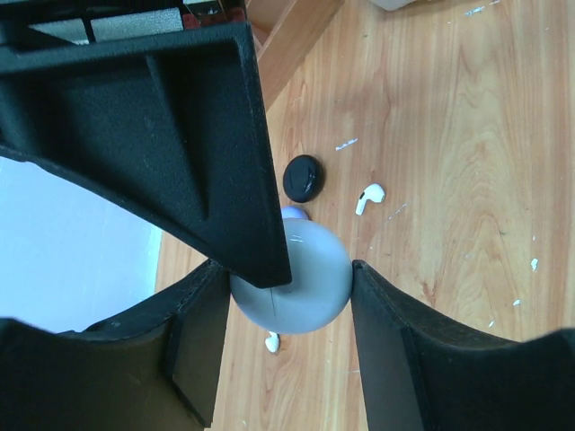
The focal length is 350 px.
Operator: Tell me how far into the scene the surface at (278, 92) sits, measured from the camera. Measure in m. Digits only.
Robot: 0.426
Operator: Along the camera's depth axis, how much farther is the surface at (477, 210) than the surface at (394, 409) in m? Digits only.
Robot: 0.158
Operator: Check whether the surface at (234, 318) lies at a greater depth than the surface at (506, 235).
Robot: yep
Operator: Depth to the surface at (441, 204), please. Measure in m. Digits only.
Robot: 0.260
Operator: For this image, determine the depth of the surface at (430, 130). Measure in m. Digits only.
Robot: 0.275
